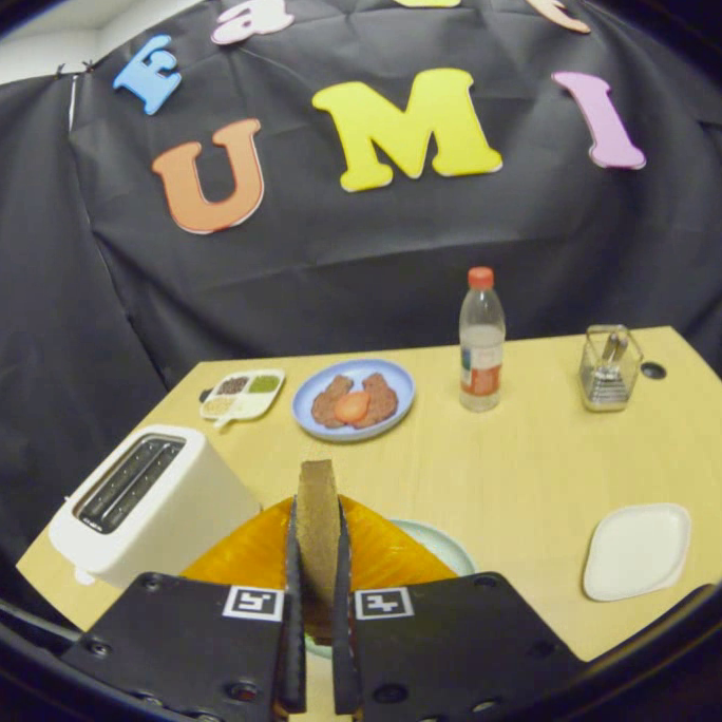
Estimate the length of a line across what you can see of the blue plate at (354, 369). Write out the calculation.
Actual span: about 21.0 cm
Edges: (294, 415), (414, 385)
Apparent span = sqrt((414 - 294)^2 + (415 - 385)^2) = 124 px
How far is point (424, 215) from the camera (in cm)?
66.5
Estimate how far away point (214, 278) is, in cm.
86.1
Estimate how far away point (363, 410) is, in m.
0.524
